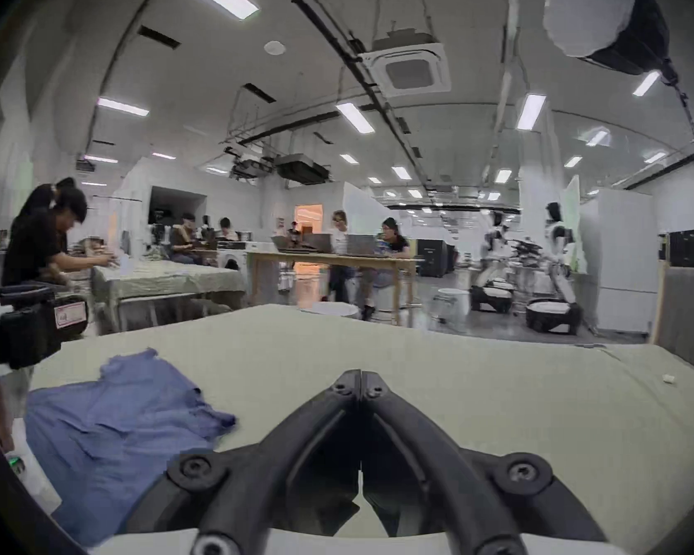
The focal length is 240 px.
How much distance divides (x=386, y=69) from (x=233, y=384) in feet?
11.569

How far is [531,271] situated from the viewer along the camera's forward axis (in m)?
2.787

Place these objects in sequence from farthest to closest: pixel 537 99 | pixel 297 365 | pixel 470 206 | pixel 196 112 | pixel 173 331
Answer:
pixel 470 206
pixel 196 112
pixel 537 99
pixel 173 331
pixel 297 365

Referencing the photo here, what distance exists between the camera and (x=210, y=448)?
259 mm

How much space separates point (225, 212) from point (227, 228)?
3745mm

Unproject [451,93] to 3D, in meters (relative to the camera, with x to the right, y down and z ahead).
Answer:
(2.555, -4.652, 4.332)

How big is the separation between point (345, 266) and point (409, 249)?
2.533ft

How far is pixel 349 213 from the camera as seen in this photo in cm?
738.7

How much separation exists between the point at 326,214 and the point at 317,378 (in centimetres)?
727.4

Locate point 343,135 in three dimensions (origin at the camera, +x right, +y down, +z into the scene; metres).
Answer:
(-0.184, -4.986, 7.342)

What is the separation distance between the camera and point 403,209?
8768mm

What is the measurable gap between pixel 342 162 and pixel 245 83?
193.85 inches

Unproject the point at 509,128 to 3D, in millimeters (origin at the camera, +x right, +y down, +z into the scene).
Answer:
(4624, -4314, 4777)

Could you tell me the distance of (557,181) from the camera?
12.146 feet

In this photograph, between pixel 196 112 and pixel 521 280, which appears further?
pixel 196 112

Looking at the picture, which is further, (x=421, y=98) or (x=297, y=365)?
(x=421, y=98)

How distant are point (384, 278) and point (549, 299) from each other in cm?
206.9

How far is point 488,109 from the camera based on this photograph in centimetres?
445.9

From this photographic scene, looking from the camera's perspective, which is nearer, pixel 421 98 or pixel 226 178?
pixel 421 98

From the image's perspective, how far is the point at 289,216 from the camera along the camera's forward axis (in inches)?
319.61

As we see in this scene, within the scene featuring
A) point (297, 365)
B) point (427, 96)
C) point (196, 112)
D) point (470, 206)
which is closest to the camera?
point (297, 365)

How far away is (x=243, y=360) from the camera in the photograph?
586mm

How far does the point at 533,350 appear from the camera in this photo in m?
0.635
